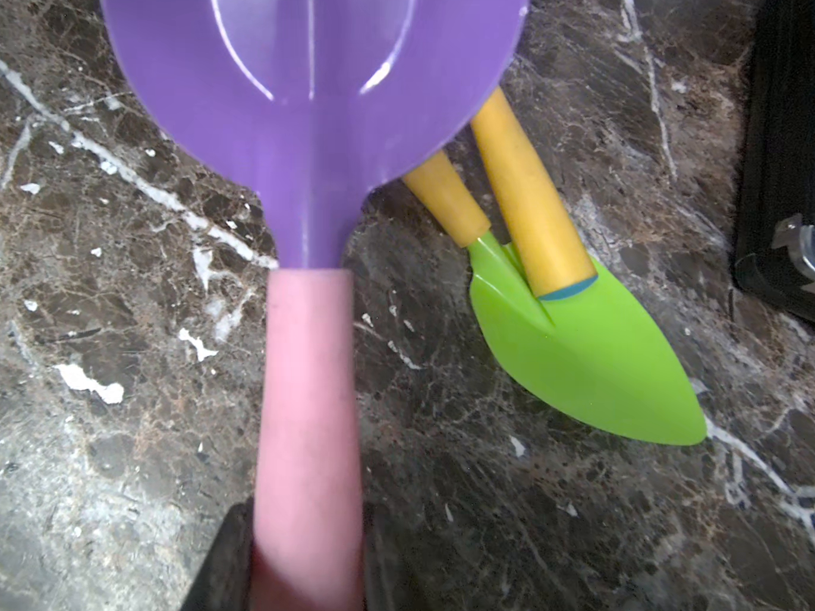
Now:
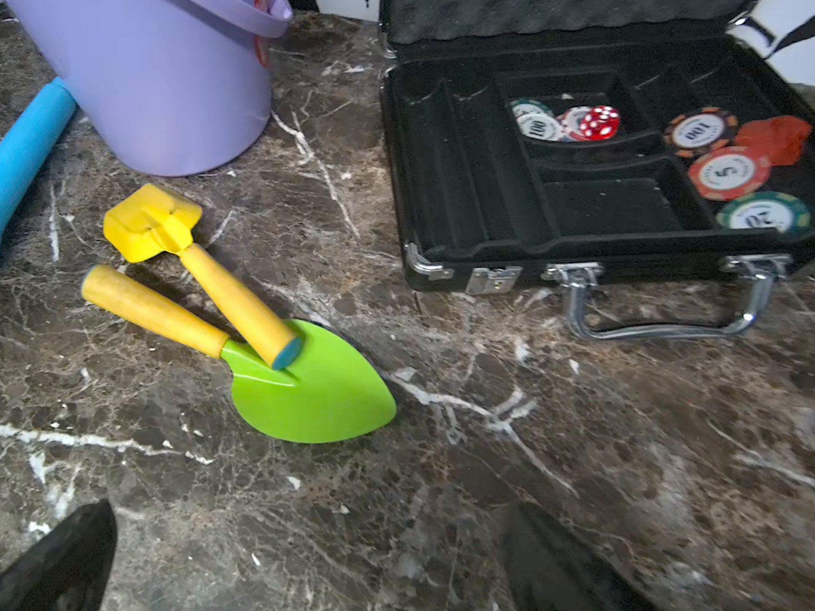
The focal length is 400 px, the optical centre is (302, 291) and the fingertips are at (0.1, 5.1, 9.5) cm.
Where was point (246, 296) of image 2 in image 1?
[550, 192]
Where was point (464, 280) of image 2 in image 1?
out of view
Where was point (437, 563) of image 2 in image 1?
out of view
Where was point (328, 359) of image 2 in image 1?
[601, 318]
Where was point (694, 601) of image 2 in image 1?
out of view
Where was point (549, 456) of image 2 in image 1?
out of view
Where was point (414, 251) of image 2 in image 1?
[807, 239]
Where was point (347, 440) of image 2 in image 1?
[597, 430]
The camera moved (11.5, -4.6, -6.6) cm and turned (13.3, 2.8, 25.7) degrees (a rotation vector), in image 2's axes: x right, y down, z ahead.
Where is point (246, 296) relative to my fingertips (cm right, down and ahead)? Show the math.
Same point in image 1: (550, 192)
Lens distortion: small
Corrected for the turn = (550, 192) rotated by (-13.3, -2.8, -25.7) degrees = (470, 200)
Shift in x = 470 − 246 = 224 px
Pixels from centre = 470 − 302 = 168 px
Depth = (focal length × move right − pixels from centre × move ahead) / shift = (400 × 11.5 − 168 × (-6.6)) / 224 = (4600 − (-1108.8)) / 224 = 5708.8 / 224 = 25.5 cm
Right of the camera = (x − centre x) × depth / focal length = (246 − 302) × 25.5 / 400 = -3.6 cm
Down from the camera = (y − centre y) × depth / focal length = (296 − 291) × 25.5 / 400 = 0.3 cm
Offset = (right, down, depth) − fingertips = (-3.6, 0.3, 25.5) − (0.1, 5.1, 9.5) = (-3.7, -4.8, 16.0) cm
Between the fingers? no
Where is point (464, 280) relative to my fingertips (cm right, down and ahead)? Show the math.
Same point in image 1: out of view, so can't triangulate
Estimated depth ≈ 25.8 cm
Right of the camera = (x − centre x) × depth / focal length = (464 − 302) × 25.8 / 400 = 10.4 cm
Down from the camera = (y − centre y) × depth / focal length = (280 − 291) × 25.8 / 400 = -0.7 cm
Offset = (right, down, depth) − fingertips = (10.4, -0.7, 25.8) − (0.1, 5.1, 9.5) = (10.3, -5.8, 16.3) cm
Between the fingers? no
